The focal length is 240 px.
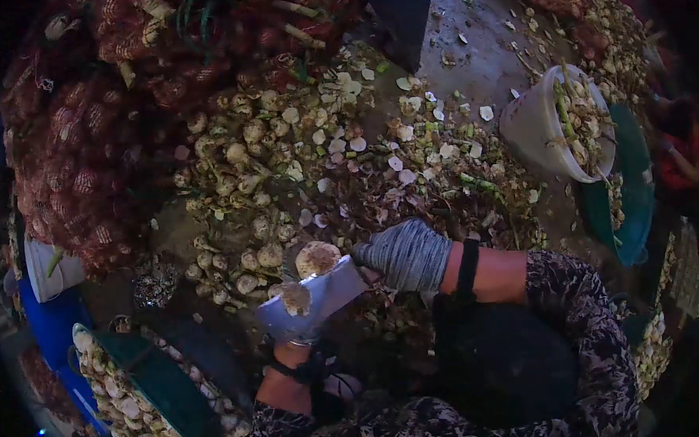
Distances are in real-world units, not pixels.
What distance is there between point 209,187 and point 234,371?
25.52 inches

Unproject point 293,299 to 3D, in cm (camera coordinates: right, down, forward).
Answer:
(-6.2, 8.9, 25.3)

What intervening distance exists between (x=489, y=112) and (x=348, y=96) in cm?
38.1

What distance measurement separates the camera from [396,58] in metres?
0.52

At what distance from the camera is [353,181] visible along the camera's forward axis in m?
0.56

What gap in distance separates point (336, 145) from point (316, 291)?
38.3 cm

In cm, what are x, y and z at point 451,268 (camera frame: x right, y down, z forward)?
(12.8, 6.2, 28.2)

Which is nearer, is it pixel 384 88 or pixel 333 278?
pixel 333 278

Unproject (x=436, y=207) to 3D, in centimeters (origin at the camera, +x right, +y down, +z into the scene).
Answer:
(19.3, -2.4, 52.0)

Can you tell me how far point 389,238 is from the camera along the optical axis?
0.29 meters

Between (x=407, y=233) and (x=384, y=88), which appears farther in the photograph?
(x=384, y=88)

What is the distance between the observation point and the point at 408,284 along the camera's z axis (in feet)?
0.96

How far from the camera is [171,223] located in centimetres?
61.1

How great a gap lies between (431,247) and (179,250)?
2.324ft

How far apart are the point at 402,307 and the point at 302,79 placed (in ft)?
1.92

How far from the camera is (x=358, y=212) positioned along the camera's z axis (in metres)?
0.54

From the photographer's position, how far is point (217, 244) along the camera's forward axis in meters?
0.59

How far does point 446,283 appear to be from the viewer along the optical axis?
0.29m

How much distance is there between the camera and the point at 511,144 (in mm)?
484

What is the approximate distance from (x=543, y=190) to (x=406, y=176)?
1.466ft
